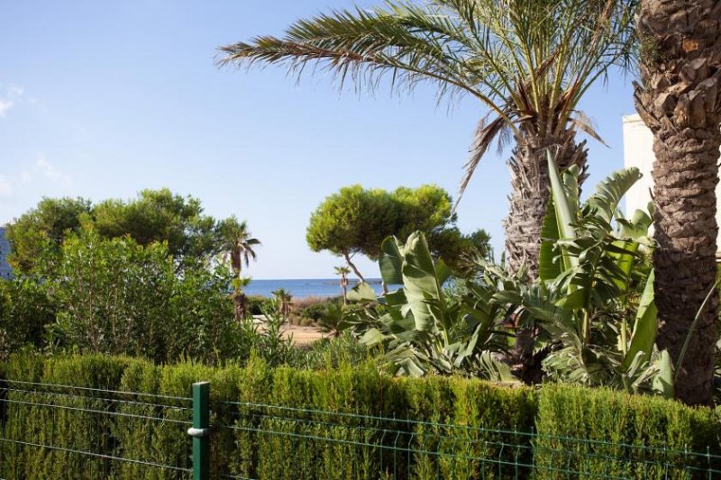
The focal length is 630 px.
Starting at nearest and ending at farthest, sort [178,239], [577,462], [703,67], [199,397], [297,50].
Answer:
[577,462] < [199,397] < [703,67] < [297,50] < [178,239]

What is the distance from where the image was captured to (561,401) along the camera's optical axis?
368cm

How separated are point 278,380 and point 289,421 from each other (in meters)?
0.30

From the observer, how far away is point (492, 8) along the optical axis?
907cm

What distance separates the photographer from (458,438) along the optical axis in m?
3.89

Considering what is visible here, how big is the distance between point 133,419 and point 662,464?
396cm

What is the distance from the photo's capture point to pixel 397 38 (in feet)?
30.1

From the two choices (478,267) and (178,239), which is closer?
(478,267)

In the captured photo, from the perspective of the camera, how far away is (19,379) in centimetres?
605

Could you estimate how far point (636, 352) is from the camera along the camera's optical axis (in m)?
5.56

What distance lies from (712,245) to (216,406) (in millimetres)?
4965

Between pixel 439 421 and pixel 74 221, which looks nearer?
pixel 439 421

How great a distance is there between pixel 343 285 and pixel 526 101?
113 feet

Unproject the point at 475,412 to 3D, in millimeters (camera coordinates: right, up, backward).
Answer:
(710, -1069, -3896)

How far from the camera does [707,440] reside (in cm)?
345

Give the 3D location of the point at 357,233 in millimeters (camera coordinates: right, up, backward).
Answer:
(-182, 363, -36312)

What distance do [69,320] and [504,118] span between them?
20.6ft

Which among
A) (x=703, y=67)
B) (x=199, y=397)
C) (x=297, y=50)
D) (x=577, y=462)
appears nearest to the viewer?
(x=577, y=462)

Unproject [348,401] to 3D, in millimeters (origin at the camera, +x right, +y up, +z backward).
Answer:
(-83, -1105, -4320)

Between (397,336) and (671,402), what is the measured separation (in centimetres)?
359

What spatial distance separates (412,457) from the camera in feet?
13.8

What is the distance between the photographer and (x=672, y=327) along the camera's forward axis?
20.1 ft

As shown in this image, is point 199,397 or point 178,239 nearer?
point 199,397
